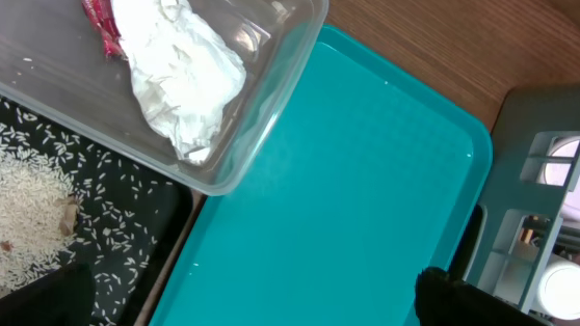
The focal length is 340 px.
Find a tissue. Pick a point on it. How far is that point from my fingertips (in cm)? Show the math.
Where the fingertips would meet: at (253, 280), depth: about 9.5 cm
Tissue: at (187, 70), depth: about 30.0 cm
Ahead = object depth - fingertip depth = 30.0 - 9.5 = 20.5 cm
Right of the fingertips: about -6.1 cm
Down from the fingertips: about -11.5 cm
Distance = sqrt(ahead^2 + right^2 + down^2) = sqrt(20.5^2 + (-6.1)^2 + (-11.5)^2) = 24.3 cm
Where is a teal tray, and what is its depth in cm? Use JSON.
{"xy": [312, 246], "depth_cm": 37.7}
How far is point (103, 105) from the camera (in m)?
0.315
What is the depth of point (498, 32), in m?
0.435
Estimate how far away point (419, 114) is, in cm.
40.5
